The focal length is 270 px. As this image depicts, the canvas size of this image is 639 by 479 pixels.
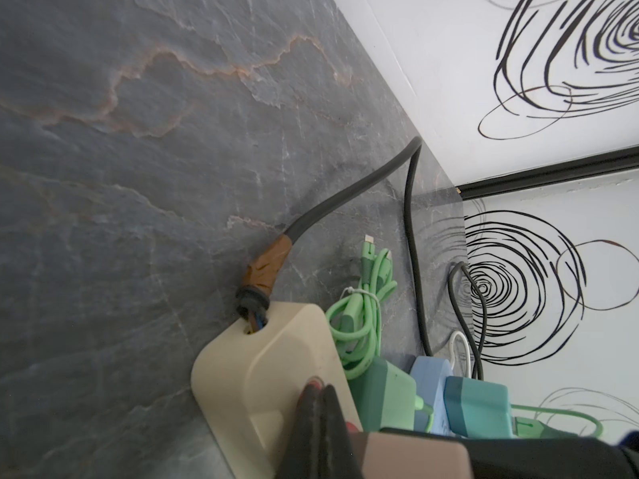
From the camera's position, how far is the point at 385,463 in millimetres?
87

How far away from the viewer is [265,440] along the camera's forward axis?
78 mm

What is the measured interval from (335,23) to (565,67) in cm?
32.0

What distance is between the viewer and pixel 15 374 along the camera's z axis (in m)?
0.061

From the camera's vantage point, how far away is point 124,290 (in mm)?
80

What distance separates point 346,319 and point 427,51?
0.313m

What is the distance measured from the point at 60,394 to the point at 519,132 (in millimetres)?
593

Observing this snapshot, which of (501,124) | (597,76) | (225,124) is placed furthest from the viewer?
(501,124)

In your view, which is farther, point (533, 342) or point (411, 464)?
point (533, 342)

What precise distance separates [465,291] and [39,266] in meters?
0.580

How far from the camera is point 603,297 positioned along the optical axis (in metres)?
0.498

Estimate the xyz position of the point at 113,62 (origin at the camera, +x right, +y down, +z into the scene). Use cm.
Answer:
(-6.5, -5.2, 8.4)

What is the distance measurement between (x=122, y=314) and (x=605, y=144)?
0.725m

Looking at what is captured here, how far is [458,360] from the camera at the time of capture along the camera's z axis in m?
0.416

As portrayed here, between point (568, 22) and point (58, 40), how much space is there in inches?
16.55

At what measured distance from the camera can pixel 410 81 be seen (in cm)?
34.7

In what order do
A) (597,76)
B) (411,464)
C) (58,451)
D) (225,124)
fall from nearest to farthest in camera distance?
(58,451) < (411,464) < (225,124) < (597,76)

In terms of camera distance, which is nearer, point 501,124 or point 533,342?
point 501,124

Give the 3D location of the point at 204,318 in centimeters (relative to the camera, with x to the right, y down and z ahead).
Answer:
(-4.3, 2.7, 9.9)

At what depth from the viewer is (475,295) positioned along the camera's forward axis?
24.06 inches

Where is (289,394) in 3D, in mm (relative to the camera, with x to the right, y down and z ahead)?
(-10, 48, 88)

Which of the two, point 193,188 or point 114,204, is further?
point 193,188

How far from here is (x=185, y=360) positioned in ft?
0.302
